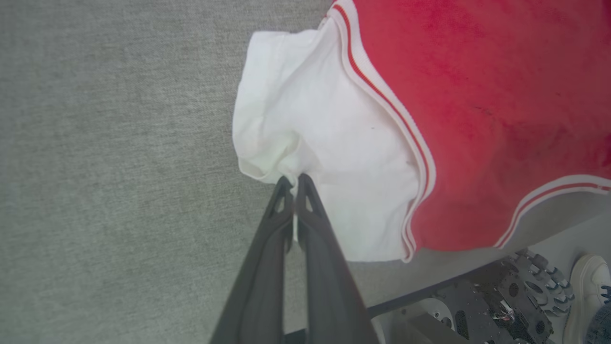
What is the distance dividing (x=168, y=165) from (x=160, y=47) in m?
0.063

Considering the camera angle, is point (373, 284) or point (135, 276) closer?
point (135, 276)

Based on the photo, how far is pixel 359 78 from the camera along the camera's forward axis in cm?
13.3

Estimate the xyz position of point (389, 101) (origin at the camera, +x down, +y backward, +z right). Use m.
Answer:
(-0.037, -0.134, 0.050)

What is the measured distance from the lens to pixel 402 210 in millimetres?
133

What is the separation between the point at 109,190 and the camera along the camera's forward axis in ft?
0.379

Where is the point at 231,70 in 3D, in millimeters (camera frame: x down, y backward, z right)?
(-51, -127, -39)

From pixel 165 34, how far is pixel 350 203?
0.135 metres

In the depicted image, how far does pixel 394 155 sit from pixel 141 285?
156 mm

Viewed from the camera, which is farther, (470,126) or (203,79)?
(470,126)

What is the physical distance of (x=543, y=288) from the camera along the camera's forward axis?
38.9 centimetres

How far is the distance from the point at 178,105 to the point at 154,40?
0.037 m

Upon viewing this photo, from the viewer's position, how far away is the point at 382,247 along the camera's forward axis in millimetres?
132

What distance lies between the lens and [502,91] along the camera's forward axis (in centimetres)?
16.3

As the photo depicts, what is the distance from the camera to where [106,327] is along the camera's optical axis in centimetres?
11.7

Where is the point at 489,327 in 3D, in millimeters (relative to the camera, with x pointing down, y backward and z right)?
(303, -406, 345)

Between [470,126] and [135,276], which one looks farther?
[470,126]

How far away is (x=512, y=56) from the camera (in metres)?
0.167

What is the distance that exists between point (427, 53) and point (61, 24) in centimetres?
21.2

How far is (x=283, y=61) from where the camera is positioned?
11.8cm

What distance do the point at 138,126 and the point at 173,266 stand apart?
0.251 feet
